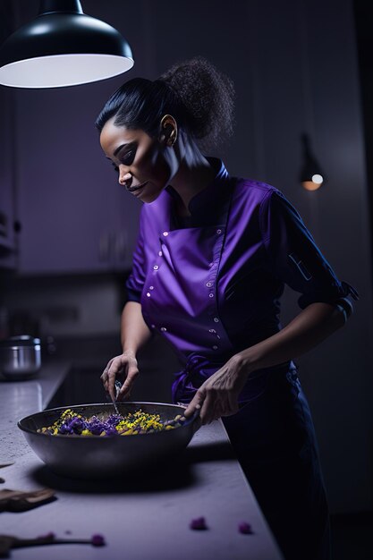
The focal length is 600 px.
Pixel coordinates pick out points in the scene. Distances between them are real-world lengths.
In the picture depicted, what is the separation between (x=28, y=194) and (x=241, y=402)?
1955 millimetres

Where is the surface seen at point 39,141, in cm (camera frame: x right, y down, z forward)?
(-71, -67, 291)

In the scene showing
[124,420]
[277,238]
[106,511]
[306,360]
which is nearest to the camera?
[106,511]

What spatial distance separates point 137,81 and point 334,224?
6.06 feet

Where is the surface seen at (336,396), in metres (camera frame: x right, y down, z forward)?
(0.72, 0.56, 2.86)

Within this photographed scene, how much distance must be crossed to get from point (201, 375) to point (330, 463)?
1.76 meters

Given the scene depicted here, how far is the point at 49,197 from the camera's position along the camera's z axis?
2920 mm

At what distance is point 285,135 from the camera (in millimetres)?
2926

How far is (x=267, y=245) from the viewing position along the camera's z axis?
1.25 metres

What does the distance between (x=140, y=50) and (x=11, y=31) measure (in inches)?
24.0

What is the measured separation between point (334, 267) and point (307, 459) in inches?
68.8

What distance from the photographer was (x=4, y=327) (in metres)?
2.97

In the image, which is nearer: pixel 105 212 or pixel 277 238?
pixel 277 238

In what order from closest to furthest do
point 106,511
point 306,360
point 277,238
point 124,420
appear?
1. point 106,511
2. point 124,420
3. point 277,238
4. point 306,360

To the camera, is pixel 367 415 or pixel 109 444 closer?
pixel 109 444

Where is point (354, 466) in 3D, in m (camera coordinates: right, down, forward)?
(0.80, 0.88, 2.83)

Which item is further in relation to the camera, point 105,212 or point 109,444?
point 105,212

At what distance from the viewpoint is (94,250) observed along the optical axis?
293cm

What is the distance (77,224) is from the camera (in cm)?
293

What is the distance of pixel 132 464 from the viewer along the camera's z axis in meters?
0.83

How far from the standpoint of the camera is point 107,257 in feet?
9.61

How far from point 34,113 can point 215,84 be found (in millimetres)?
1774

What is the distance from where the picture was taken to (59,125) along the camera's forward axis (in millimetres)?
2918
